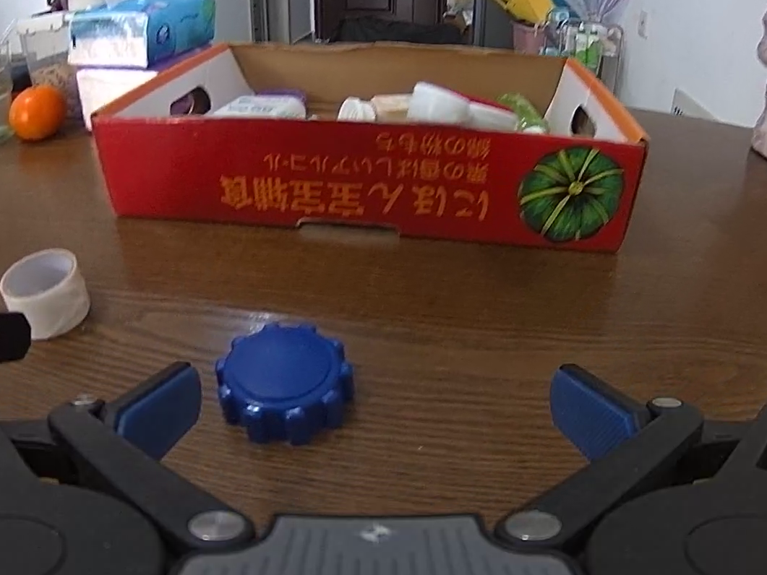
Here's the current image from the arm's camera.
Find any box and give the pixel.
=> [376, 181]
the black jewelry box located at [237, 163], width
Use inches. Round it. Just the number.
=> No black jewelry box in this image
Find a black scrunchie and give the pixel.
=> Not found
